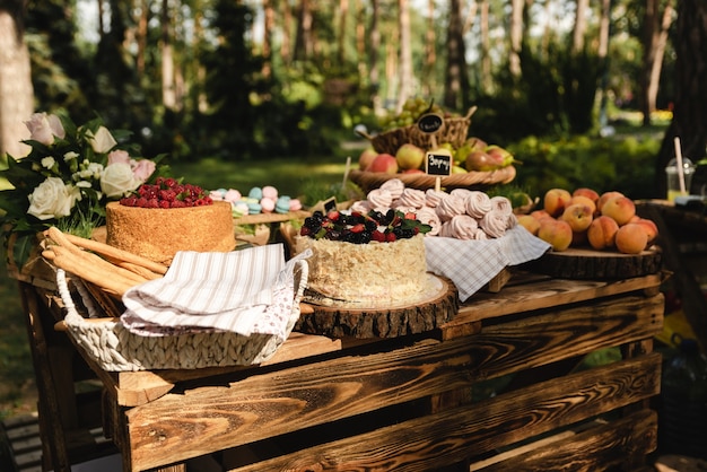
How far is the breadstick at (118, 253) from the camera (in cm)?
192.3
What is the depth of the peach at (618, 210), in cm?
271.5
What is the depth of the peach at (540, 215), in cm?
281.2
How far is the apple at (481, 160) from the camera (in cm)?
295.9
